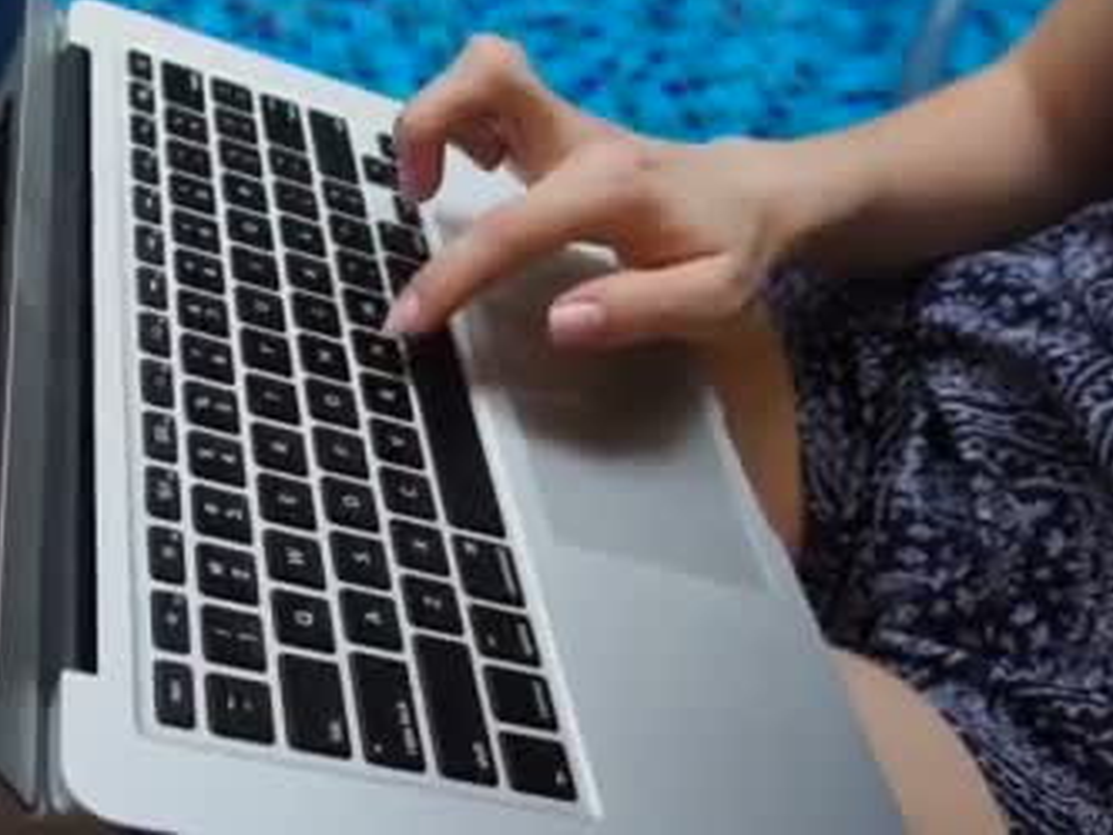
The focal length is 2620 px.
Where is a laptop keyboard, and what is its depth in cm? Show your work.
Position in the image: (316, 461)
Endpoints: (196, 72), (424, 776)
Span in the image = sqrt((424 - 196)^2 + (776 - 72)^2) = 740 px
Real span: about 22.1 cm
Depth = focal length * real span / span in the image = 2620 * 22.1 / 740 = 78.2 cm
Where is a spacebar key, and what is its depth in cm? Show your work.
Position in the image: (454, 437)
Endpoints: (427, 337), (481, 531)
Span in the image = sqrt((481 - 427)^2 + (531 - 337)^2) = 201 px
Real span: about 6.2 cm
Depth = focal length * real span / span in the image = 2620 * 6.2 / 201 = 80.8 cm
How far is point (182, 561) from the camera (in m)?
0.734
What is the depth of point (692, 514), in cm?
80.3
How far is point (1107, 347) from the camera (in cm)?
82.9
